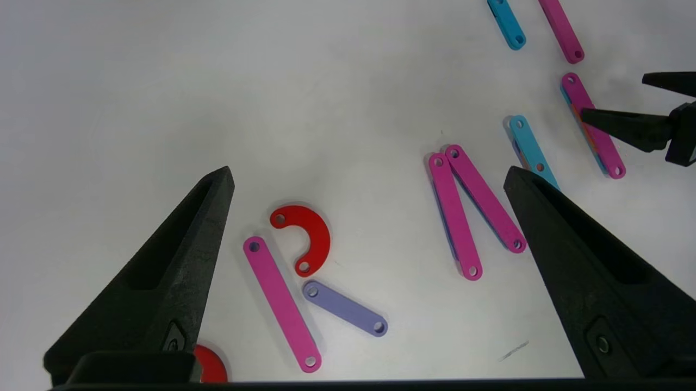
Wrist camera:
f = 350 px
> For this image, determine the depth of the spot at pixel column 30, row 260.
About 11.7 inches.
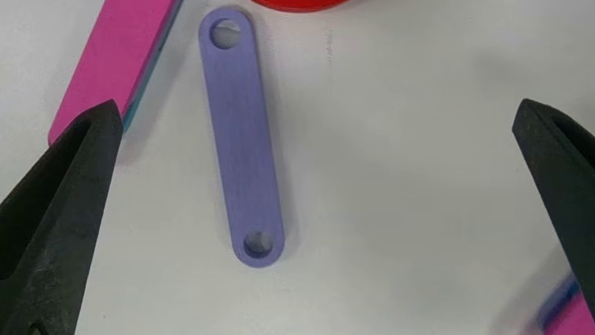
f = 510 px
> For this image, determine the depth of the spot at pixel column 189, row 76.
About 6.8 inches.
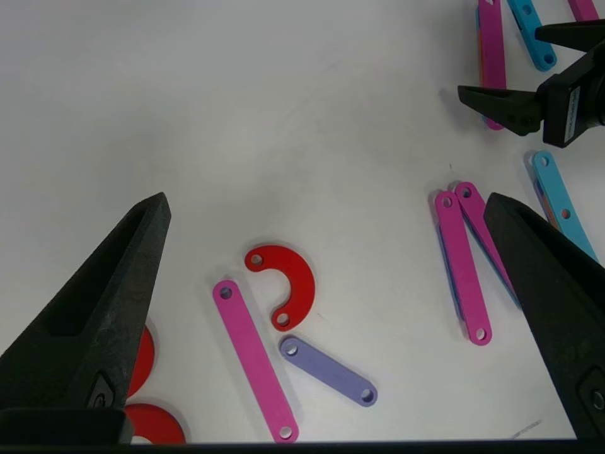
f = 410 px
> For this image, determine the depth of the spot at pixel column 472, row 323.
About 13.2 inches.
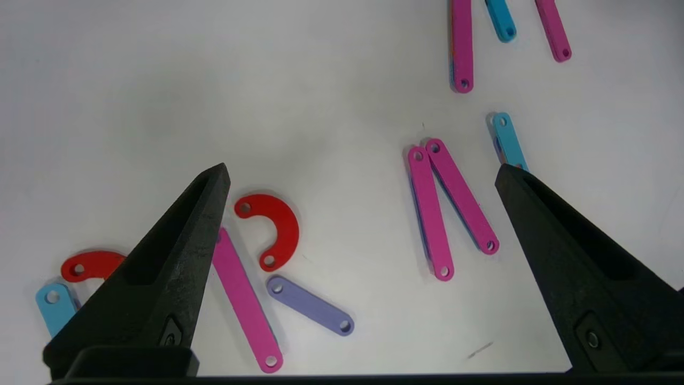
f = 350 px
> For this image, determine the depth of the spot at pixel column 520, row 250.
About 14.1 inches.
